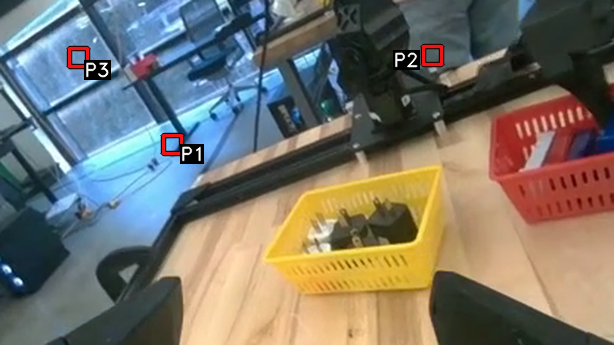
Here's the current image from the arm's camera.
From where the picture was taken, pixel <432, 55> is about 133 cm away.
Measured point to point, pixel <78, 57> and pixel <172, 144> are 120 cm apart.
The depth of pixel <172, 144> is 470 cm.
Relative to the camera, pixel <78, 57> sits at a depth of 452 cm.
